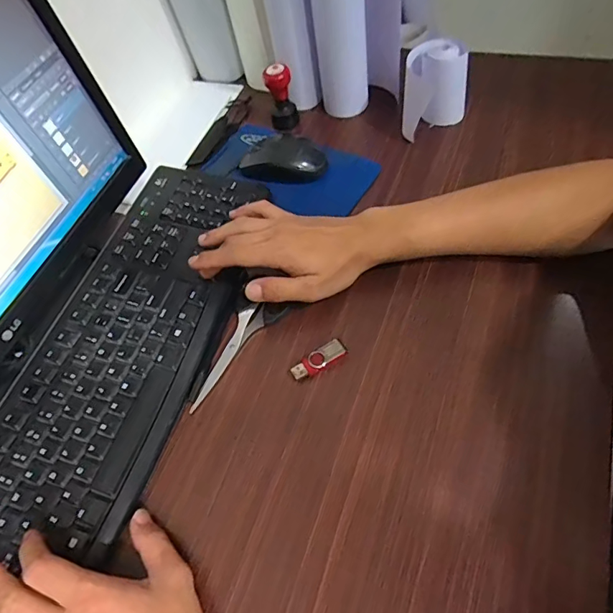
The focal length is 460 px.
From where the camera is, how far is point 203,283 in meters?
0.474

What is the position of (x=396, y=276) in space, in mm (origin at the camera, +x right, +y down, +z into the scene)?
(89, -29, 457)

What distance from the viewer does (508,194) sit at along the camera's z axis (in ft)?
1.398

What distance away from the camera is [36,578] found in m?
0.302

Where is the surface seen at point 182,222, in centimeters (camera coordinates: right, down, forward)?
(-13.9, -9.4, 51.8)

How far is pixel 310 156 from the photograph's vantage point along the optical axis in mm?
558

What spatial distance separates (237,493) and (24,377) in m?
0.226

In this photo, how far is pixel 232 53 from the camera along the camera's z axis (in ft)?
2.226

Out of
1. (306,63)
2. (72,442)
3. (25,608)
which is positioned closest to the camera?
(25,608)

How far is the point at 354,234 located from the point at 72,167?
266mm

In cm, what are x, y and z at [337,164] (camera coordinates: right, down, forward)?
(3.6, -17.0, 55.3)

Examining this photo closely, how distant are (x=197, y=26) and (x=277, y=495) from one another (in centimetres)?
63.1

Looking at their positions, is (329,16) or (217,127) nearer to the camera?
(329,16)

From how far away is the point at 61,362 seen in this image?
1.427 feet

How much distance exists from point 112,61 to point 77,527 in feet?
2.223

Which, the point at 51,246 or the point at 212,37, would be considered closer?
the point at 51,246

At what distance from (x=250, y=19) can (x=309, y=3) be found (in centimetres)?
10.5

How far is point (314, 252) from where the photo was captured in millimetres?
434

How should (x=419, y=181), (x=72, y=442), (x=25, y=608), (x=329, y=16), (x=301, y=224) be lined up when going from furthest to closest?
(x=419, y=181) > (x=329, y=16) > (x=301, y=224) > (x=72, y=442) > (x=25, y=608)

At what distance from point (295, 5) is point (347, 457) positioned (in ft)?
1.666

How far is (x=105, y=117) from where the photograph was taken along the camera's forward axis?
44.4cm

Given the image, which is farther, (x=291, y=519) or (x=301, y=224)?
(x=301, y=224)

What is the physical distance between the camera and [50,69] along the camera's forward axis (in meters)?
0.385
